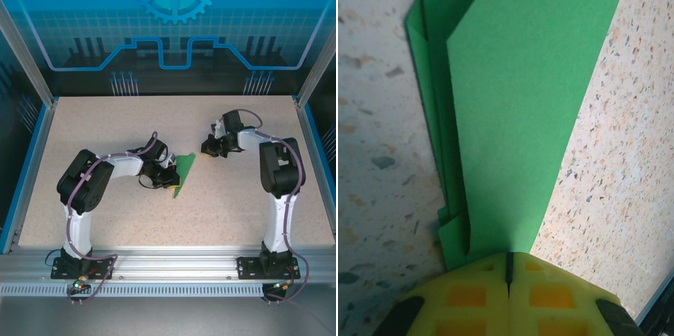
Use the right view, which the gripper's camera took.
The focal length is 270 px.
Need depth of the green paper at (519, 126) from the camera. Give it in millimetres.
72
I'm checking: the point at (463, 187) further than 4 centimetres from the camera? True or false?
True.
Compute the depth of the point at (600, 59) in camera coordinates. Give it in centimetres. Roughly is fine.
9
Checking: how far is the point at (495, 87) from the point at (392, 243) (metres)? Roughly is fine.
0.04
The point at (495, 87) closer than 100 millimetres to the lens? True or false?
True.
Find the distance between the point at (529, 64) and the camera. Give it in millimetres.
67
